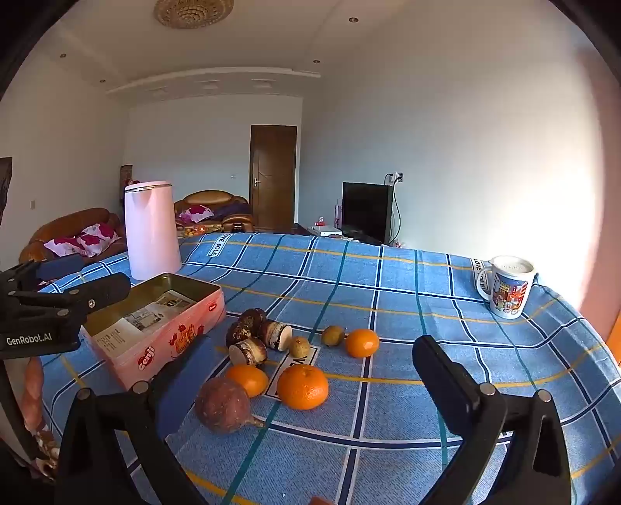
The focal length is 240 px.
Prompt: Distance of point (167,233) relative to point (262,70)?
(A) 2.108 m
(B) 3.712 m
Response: (B) 3.712 m

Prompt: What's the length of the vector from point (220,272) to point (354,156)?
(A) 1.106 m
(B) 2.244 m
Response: (B) 2.244 m

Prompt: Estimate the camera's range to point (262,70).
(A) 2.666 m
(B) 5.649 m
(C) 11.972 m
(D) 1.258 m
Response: (A) 2.666 m

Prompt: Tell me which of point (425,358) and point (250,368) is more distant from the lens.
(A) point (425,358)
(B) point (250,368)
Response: (B) point (250,368)

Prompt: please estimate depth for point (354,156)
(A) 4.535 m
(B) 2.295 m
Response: (B) 2.295 m

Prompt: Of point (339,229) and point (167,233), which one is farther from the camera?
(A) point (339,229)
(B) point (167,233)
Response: (A) point (339,229)

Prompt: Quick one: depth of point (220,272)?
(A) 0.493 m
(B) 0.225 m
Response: (A) 0.493 m

